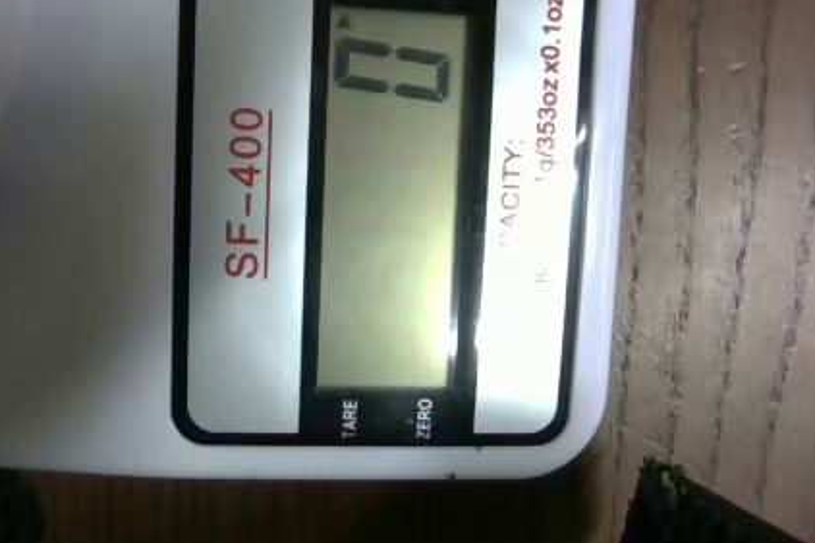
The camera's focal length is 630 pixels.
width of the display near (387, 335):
1.9 cm
